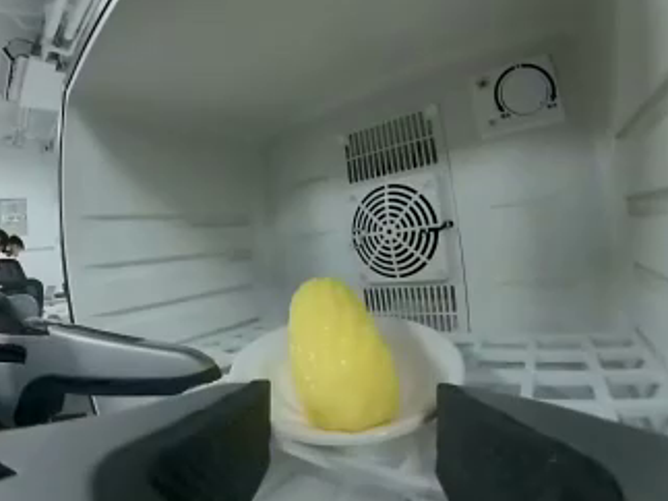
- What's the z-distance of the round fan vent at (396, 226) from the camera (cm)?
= 26.8
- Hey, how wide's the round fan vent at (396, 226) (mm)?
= 83
